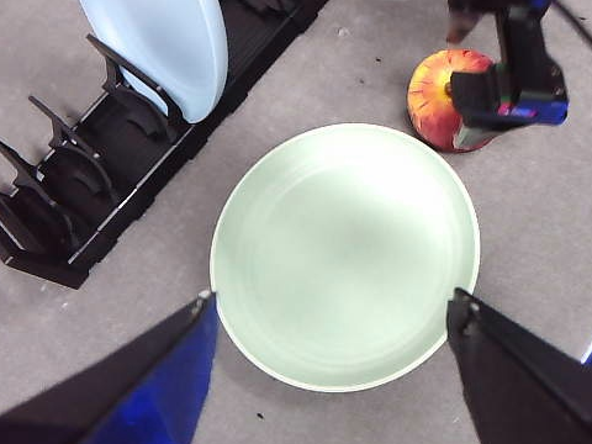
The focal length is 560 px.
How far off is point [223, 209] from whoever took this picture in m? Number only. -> 0.449
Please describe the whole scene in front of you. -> A pale green plate lies on a grey speckled surface, with a black rack holding a light blue plate at the upper left. At the upper right, a dark gripper-like device is at a red and yellow apple. Two dark gripper fingers reach in from the bottom of the view.
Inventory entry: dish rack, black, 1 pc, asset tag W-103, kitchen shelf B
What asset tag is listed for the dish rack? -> W-103
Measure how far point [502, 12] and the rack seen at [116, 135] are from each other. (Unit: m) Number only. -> 0.370
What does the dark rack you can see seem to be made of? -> It looks like it is made of black plastic or coated metal.
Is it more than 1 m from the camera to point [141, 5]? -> no
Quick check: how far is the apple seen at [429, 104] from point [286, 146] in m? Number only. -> 0.127
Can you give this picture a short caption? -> Plates, a rack and an apple
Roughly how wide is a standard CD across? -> About 12 centimetres
